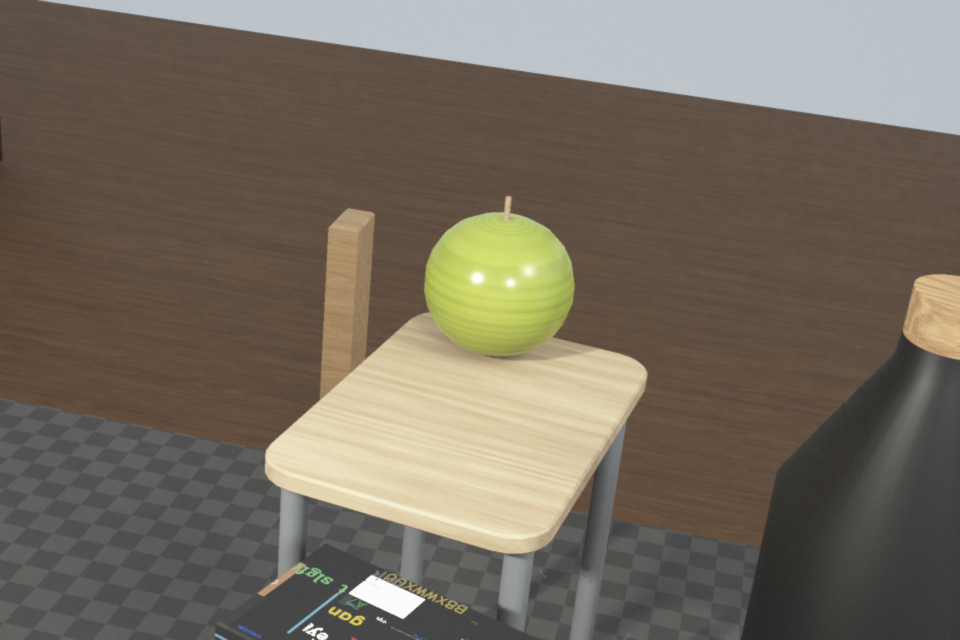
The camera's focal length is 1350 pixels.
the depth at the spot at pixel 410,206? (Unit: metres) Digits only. 3.34
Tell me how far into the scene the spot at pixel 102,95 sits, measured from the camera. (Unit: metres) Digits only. 3.96
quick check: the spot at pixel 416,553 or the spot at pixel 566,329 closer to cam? spot at pixel 416,553
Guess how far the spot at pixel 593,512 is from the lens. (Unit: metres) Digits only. 0.62
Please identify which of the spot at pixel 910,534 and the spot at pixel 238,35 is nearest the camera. spot at pixel 910,534
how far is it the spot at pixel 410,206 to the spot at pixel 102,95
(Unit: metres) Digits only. 1.18
